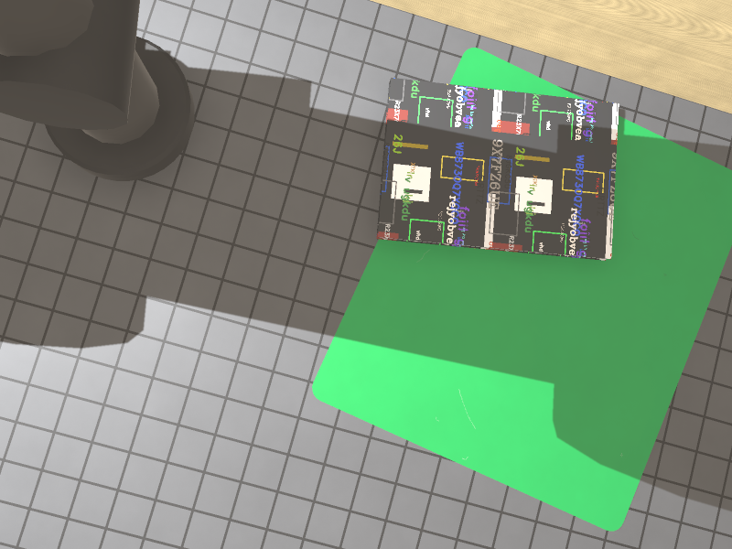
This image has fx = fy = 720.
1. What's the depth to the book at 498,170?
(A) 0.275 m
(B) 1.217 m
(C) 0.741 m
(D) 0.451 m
C
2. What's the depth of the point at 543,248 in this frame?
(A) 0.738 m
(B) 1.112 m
A
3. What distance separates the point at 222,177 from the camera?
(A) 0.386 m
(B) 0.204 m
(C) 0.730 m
C
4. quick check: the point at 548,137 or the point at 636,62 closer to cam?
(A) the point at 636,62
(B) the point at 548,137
B
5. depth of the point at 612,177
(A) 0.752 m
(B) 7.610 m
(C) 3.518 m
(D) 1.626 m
A
